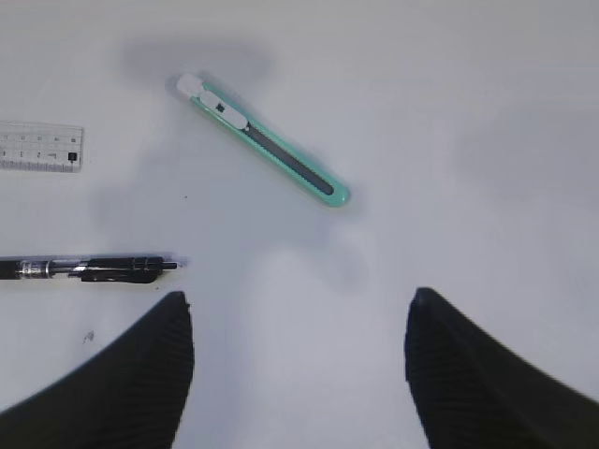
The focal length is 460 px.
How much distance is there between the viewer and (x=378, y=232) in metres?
0.29

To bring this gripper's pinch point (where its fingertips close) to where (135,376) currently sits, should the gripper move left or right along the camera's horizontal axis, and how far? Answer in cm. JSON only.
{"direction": "left", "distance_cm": 2.8}

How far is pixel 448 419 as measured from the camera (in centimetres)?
9.3

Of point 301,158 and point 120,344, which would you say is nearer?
point 120,344

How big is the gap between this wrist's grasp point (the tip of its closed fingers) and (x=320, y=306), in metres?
0.17

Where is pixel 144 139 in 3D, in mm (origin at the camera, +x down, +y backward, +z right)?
(-43, -295, -100)

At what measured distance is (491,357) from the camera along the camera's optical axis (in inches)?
3.32

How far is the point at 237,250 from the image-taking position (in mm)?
290

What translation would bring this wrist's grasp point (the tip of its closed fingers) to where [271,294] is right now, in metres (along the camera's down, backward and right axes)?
(0.029, -0.167, -0.017)

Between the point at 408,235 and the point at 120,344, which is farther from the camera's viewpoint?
the point at 408,235

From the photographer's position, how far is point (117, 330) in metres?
0.28

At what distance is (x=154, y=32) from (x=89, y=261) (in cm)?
15.2

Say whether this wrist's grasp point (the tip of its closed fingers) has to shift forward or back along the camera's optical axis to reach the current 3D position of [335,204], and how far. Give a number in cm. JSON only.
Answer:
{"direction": "forward", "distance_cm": 16.6}

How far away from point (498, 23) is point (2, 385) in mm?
388

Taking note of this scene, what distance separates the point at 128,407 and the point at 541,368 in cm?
28.2

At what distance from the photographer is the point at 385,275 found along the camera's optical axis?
11.42 inches

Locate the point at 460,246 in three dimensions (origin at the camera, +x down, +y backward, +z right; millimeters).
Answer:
(25, -293, 101)

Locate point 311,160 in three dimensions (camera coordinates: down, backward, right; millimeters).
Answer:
(-30, -296, 6)

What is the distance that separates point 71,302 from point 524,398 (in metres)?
0.28

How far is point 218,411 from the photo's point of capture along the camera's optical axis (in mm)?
281

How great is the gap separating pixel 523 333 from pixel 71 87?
1.069 ft

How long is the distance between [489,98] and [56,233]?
0.950ft

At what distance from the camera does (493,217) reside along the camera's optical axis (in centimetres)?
29.5

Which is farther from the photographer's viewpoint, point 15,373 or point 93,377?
point 15,373

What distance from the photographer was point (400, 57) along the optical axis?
303mm
